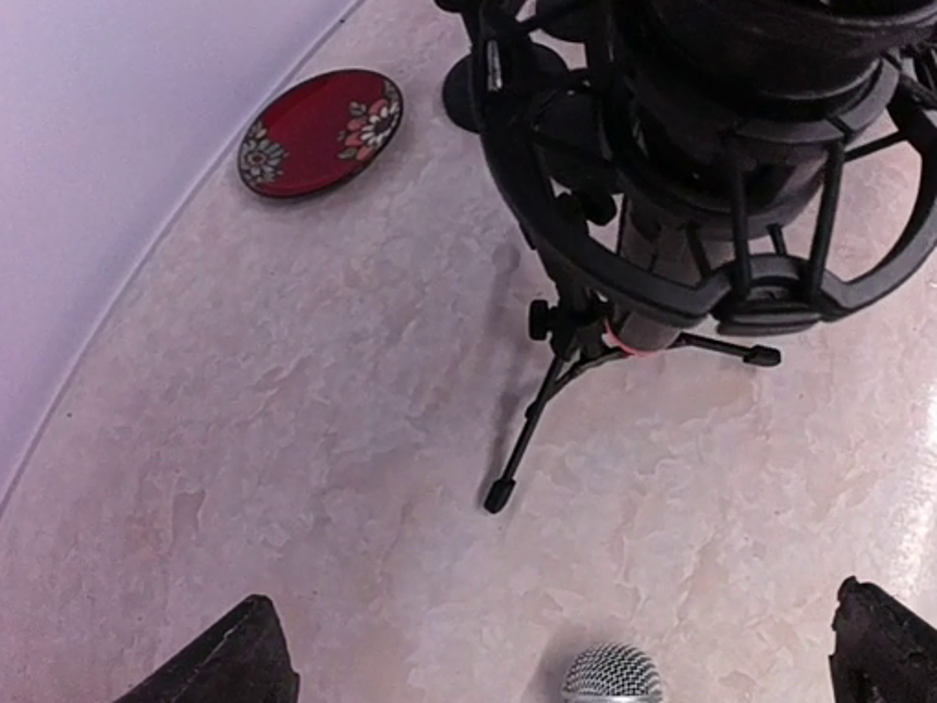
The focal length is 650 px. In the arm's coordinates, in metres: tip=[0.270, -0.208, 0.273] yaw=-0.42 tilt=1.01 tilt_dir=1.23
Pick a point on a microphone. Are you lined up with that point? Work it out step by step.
Microphone: at (613, 679)
Spot straight below the gripper: (624, 655)
Offset right in the image ≈ -0.005 m
Offset up in the image ≈ -0.012 m
Image right, in the arm's axes = (cos(yaw), sin(yaw)) = (cos(-0.42), sin(-0.42)) = (0.913, -0.408)
Image up, in the arm's axes = (-sin(yaw), cos(yaw)) = (0.408, 0.913)
Move = offset right * image right + offset up * image up = -0.005 * (0.913, -0.408) + (-0.012) * (0.408, 0.913) = (-0.009, -0.009) m
New position = tip + move = (0.270, -0.208) + (-0.009, -0.009) = (0.261, -0.217) m
Distance to move = sqrt((-0.009)^2 + (-0.009)^2) = 0.013 m
Lined up (within 0.02 m)? 0.013 < 0.02, so yes
